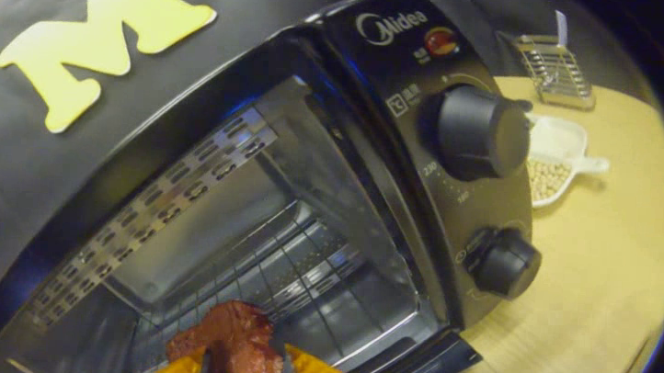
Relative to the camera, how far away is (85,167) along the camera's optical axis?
0.360 m

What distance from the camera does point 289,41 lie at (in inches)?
3.05

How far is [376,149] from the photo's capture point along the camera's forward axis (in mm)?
94

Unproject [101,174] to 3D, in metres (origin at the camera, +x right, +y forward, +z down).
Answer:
(-0.066, 0.068, -0.007)

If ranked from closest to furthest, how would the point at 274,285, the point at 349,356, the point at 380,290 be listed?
the point at 349,356
the point at 380,290
the point at 274,285

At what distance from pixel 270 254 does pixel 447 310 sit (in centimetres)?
18.5

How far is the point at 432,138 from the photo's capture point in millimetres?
90

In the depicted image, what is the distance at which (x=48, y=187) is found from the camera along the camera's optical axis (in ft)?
1.074

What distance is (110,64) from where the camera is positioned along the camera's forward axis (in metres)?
0.365

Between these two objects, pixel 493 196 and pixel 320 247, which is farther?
pixel 320 247

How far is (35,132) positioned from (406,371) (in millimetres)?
619

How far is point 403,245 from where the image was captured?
11.7 cm

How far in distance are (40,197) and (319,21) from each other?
0.544m

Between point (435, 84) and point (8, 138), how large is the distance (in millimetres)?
623

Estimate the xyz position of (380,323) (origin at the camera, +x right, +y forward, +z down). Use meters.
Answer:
(0.033, 0.153, 0.087)

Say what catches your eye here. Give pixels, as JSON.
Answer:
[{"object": "open toaster oven", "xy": [239, 202]}]

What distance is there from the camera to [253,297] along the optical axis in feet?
0.738

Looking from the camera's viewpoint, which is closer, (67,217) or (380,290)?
(67,217)
